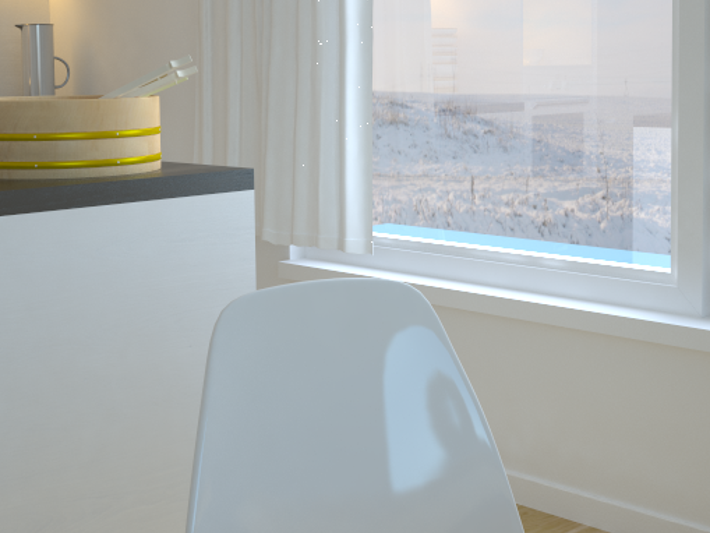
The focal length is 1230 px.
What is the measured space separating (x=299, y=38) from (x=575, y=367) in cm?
121

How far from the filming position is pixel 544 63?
3.16 metres

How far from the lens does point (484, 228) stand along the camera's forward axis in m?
3.37

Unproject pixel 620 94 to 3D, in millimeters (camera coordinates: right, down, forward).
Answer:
(647, -421, 3016)

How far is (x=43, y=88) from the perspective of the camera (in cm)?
436

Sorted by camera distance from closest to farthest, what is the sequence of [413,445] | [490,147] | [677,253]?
[413,445] < [677,253] < [490,147]

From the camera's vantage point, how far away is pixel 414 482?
141 cm

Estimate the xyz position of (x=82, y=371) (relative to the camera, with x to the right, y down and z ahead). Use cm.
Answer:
(-46, 18, 208)

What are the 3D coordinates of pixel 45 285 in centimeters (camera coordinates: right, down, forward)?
(-51, 3, 201)

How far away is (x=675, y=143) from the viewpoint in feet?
9.55

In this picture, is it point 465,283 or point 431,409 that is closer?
point 431,409

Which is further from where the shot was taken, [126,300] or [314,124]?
[314,124]

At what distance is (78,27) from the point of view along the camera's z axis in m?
4.48

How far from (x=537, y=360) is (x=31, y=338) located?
1.55 meters

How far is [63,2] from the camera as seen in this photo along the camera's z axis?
4536mm

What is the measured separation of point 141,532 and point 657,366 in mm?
1327

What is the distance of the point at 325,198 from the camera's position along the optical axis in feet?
11.5

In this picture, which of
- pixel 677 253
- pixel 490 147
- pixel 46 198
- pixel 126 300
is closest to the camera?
pixel 46 198

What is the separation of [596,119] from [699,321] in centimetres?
56

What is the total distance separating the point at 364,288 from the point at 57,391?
0.83m

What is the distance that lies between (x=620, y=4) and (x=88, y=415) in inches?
65.4

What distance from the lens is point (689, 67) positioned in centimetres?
284

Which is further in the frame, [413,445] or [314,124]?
[314,124]
